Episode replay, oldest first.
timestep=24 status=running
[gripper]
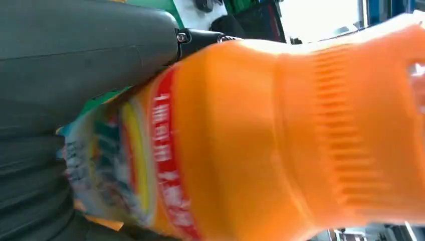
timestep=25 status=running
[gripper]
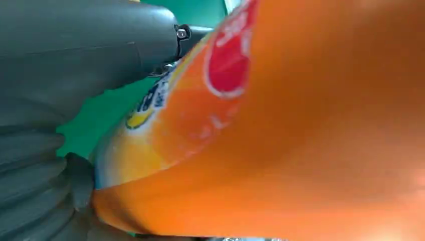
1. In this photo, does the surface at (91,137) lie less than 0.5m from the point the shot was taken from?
yes
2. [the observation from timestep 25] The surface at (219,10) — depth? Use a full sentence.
Looking through the camera, the surface at (219,10) is about 0.586m away.
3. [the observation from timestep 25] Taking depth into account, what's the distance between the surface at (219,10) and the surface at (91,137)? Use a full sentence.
The surface at (219,10) and the surface at (91,137) are 0.469m apart.
